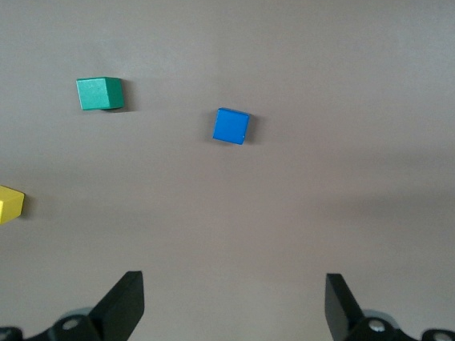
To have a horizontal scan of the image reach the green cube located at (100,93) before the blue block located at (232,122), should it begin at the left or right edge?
left
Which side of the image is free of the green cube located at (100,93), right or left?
right
